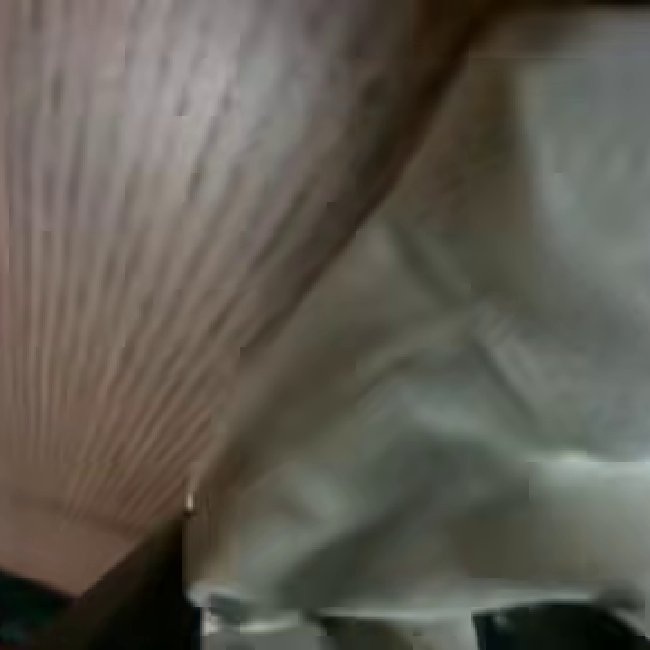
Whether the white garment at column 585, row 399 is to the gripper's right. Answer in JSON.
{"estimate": true}
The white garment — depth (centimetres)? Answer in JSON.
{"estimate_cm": 5.9}
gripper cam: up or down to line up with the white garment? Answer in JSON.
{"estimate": "up"}
